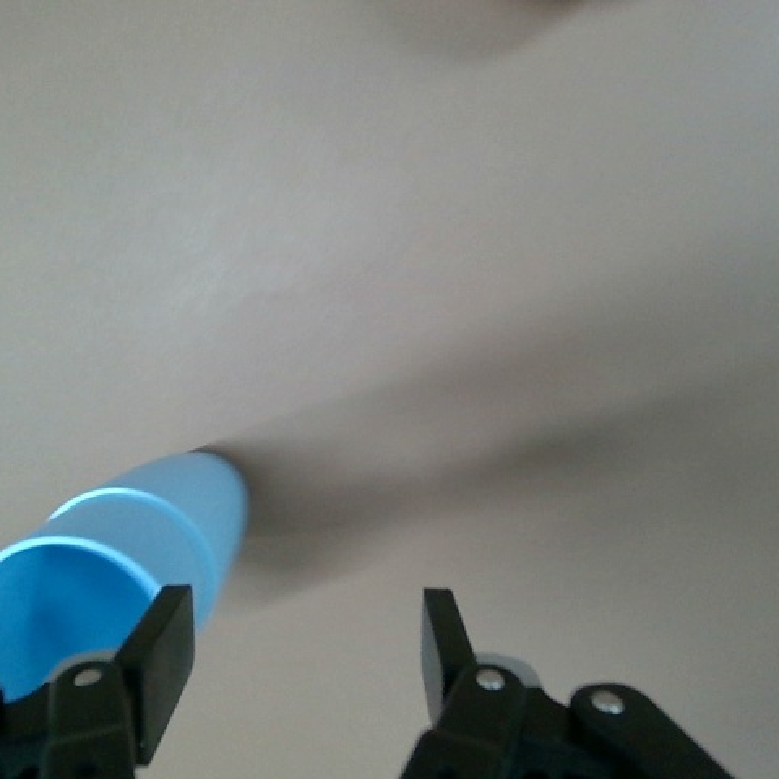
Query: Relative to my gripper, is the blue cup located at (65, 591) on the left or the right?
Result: left
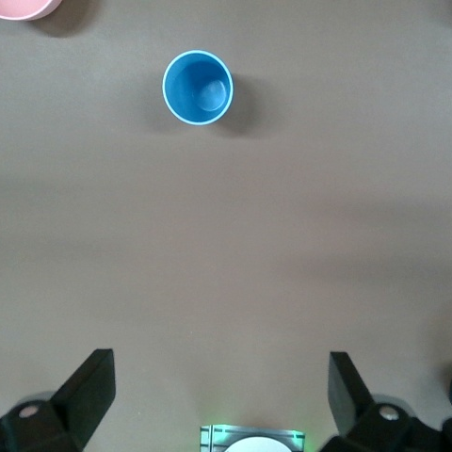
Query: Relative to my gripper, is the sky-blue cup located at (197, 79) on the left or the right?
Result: left
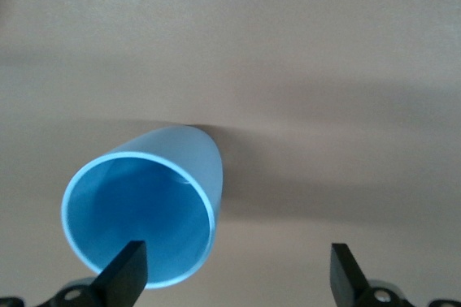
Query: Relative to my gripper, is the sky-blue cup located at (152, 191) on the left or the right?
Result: left
